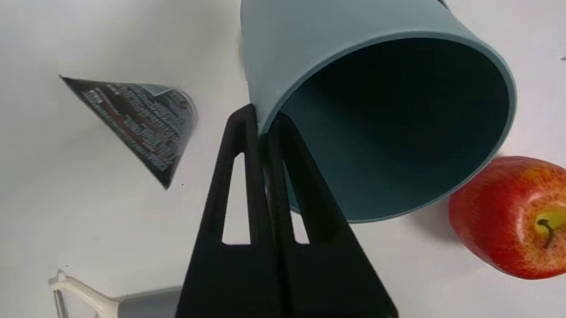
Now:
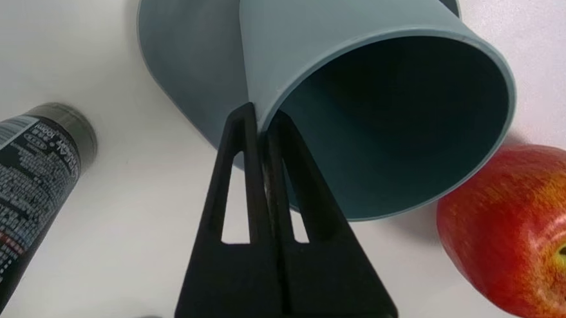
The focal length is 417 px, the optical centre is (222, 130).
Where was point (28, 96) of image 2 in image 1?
[151, 80]
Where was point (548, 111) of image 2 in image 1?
[526, 141]
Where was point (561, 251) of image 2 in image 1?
[539, 221]
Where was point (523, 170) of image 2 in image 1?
[512, 162]
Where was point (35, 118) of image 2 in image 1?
[167, 89]
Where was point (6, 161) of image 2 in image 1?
[158, 103]
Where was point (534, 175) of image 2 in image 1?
[520, 164]
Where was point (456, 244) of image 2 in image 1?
[466, 217]
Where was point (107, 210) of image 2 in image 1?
[189, 180]
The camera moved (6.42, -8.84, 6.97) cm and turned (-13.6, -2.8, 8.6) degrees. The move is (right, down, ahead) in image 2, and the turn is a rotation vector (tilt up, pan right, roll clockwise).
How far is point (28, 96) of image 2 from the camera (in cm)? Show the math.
Same point in image 1: (151, 80)
Lens distortion: small
Corrected for the turn = (151, 80) rotated by (13.6, 2.8, -8.6) degrees = (154, -14)
Parallax in x = 154 - 28 = 126 px
Pixels from centre = 154 - 222 = -68 px
Depth = (focal length · move right - pixels from centre · move ahead) / parallax = (417 · 6.42 - (-68) · 6.97) / 126 = (2677.14 - (-473.96)) / 126 = 3151.1 / 126 = 25.0 cm
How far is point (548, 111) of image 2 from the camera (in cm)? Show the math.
Same point in image 1: (526, 141)
Lens distortion: small
Corrected for the turn = (526, 141) rotated by (13.6, 2.8, -8.6) degrees = (561, -12)
Parallax in y = -12 - 111 = -123 px
Pixels from centre = -12 - 130 = -142 px
Depth = (focal length · move down - pixels from centre · move ahead) / parallax = (417 · (-8.84) - (-142) · 6.97) / (-123) = (-3686.28 - (-989.74)) / (-123) = -2696.54 / (-123) = 21.9 cm
